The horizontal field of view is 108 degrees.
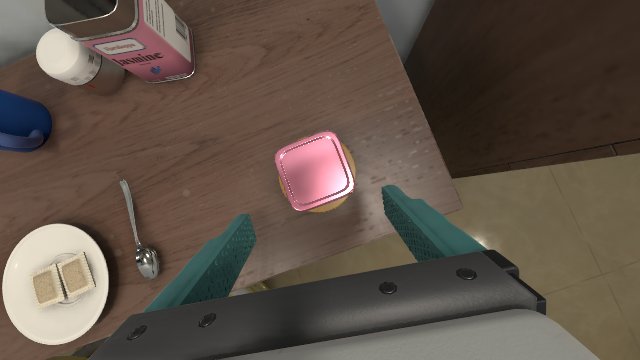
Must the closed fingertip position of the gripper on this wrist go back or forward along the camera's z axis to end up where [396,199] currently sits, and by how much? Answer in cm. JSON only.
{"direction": "back", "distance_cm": 3.6}

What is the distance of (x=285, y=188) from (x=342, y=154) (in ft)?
0.238

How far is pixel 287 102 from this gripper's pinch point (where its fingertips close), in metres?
0.182

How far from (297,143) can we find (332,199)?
0.239 ft

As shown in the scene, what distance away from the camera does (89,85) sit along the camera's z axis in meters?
0.300

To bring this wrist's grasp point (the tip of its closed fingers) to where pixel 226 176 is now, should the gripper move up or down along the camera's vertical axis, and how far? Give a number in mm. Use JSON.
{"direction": "up", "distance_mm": 31}

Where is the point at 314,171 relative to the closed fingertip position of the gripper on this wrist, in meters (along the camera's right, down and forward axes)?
(-0.004, -0.036, 0.075)

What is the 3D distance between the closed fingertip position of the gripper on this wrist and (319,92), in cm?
18.4

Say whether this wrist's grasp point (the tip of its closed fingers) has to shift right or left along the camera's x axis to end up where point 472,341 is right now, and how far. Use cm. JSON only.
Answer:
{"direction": "right", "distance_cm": 3.1}

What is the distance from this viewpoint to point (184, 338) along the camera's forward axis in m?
0.061

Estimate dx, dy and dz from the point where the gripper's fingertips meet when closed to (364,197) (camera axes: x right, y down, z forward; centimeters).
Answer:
(5.7, -0.5, 10.8)

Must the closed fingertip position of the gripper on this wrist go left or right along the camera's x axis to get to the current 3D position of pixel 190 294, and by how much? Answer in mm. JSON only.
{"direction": "left", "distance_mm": 53}

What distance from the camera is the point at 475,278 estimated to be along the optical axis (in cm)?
6.0

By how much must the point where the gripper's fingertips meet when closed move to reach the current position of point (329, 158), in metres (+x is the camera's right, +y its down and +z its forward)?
(0.012, -0.050, 0.075)

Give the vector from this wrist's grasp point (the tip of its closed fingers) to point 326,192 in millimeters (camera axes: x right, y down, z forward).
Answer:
(9, -13, 73)

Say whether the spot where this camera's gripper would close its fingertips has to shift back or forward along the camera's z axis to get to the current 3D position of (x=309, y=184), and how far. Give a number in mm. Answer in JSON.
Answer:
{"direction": "forward", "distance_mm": 75}

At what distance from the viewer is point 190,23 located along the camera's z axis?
32.7cm

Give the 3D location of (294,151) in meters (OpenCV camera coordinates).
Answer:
(-0.028, -0.032, 0.263)

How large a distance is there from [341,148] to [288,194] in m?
0.077

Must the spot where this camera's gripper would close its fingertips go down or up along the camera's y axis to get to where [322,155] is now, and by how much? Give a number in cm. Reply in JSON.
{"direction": "up", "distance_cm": 5.3}
